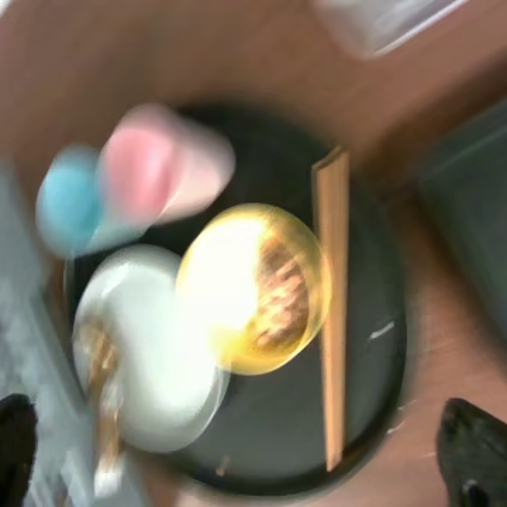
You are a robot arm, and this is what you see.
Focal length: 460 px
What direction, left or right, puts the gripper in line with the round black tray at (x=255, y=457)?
right
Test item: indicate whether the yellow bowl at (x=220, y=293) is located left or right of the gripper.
left
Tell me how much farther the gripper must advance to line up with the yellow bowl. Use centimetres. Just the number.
26.8
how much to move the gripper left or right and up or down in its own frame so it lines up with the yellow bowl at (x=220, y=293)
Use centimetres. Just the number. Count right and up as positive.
(-1.3, -12.2)
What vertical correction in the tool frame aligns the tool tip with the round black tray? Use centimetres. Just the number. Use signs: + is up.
-27.3
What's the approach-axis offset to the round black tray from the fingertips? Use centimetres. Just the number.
23.0
